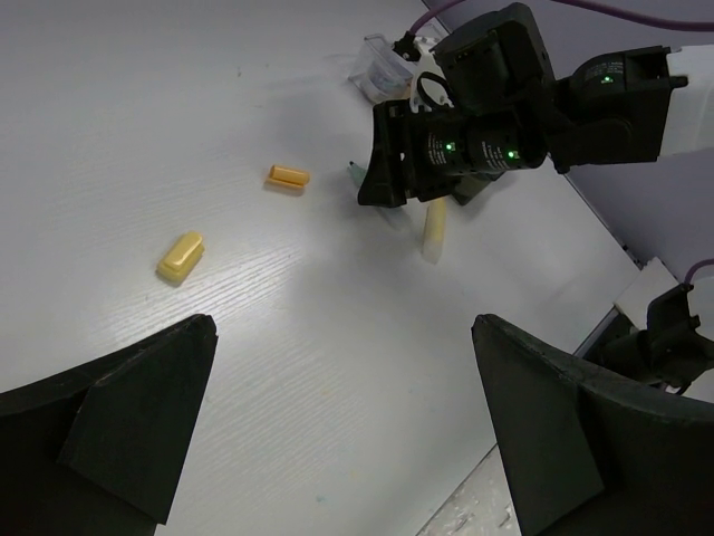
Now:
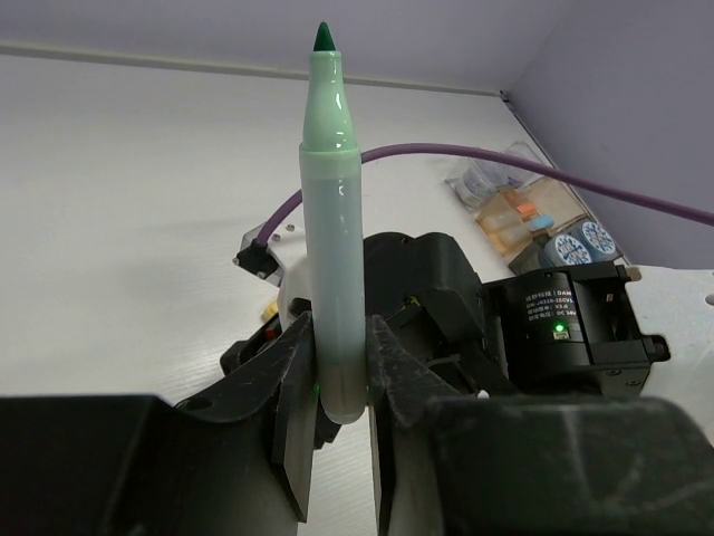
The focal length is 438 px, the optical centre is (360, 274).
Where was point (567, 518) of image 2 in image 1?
on the gripper
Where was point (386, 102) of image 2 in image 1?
out of view
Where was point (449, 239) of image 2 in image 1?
moved
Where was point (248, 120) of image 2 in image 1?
[86, 21]
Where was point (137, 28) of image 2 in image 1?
out of view
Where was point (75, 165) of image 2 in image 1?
out of view
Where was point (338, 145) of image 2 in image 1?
moved
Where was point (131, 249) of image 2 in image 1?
out of view
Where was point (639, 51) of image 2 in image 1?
out of view
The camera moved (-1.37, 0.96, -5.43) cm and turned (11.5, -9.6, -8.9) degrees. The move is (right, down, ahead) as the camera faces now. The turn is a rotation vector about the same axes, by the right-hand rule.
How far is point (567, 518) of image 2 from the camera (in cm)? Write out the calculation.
Same point in image 1: it moves with the camera, so can't triangulate
Estimated depth ≈ 3.0 cm
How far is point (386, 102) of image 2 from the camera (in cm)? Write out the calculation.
Same point in image 1: out of view, so can't triangulate
Estimated depth ≈ 73.6 cm
